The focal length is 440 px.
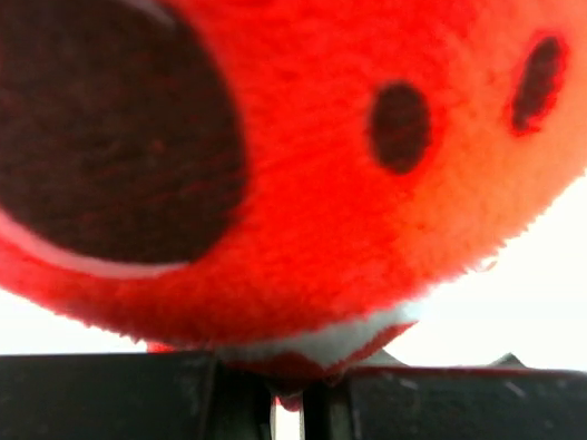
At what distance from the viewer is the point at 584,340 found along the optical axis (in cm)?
33.6

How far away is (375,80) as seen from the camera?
0.05 meters

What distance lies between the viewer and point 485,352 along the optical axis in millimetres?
338

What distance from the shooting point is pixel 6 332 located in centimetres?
33.0

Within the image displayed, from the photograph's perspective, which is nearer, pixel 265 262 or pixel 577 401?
pixel 577 401

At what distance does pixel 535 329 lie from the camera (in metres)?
0.34

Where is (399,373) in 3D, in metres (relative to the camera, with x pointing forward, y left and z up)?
(0.033, -0.008, -0.012)

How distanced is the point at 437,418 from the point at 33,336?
0.38m

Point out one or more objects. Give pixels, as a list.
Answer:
- shark (313, 121)

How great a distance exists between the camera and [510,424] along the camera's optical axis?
0.03 metres

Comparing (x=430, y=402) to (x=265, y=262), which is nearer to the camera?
(x=430, y=402)

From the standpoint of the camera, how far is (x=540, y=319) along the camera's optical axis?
1.093 feet

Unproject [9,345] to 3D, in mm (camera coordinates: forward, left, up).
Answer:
(333, 223, -99)

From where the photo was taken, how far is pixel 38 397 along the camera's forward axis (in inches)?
1.25

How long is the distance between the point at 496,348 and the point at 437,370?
1.145 ft
